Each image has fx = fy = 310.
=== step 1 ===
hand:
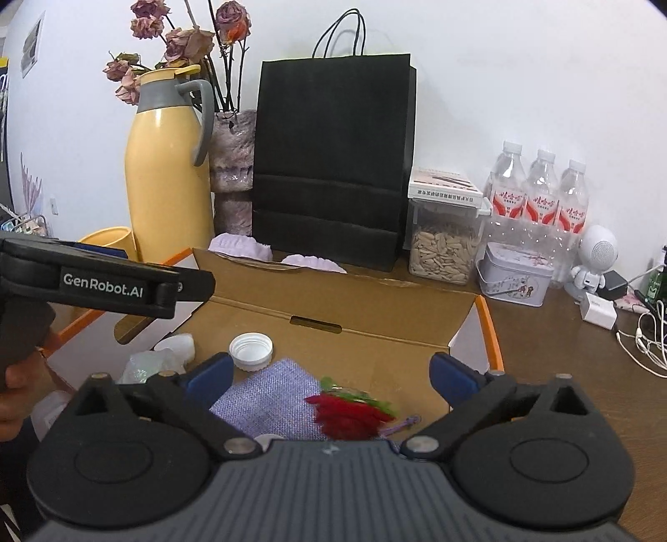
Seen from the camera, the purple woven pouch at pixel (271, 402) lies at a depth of 232mm.
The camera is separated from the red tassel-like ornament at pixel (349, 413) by 219mm.
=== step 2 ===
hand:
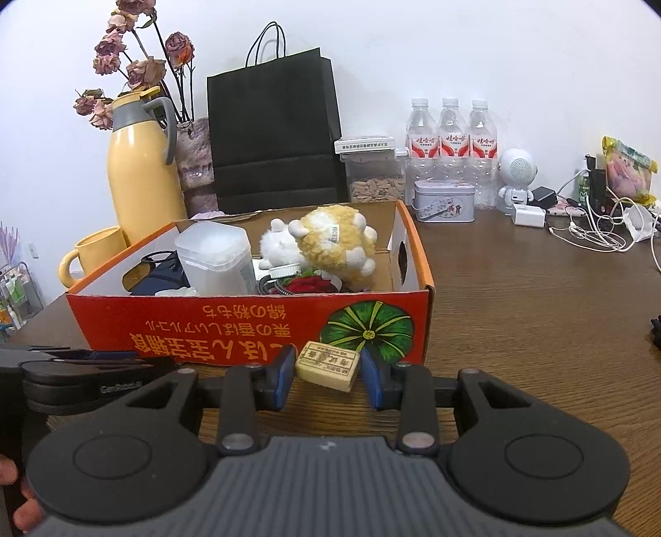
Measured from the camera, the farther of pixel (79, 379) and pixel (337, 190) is pixel (337, 190).
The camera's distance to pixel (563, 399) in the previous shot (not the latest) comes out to 70mm.
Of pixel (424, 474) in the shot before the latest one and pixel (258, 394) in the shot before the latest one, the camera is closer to pixel (424, 474) in the shot before the latest one.
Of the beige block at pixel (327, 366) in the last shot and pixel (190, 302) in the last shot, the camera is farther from pixel (190, 302) in the last shot.
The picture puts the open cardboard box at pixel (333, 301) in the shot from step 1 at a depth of 319mm.
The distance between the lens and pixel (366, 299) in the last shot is 173mm.
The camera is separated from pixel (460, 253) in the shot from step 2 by 381mm.
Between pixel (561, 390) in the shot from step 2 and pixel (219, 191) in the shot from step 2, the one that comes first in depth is pixel (561, 390) in the shot from step 2.
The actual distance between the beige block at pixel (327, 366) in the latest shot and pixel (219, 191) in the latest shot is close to 548mm.
